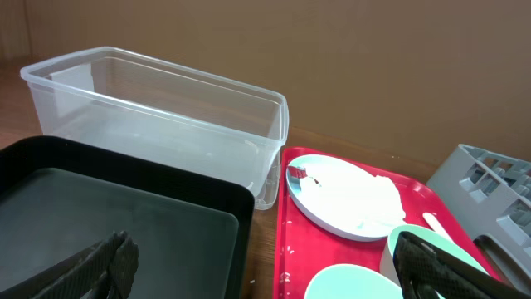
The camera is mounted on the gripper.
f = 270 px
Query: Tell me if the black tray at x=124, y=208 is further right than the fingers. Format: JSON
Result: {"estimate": false}
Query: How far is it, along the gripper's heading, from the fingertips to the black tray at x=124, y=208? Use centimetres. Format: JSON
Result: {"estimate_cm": 17.1}
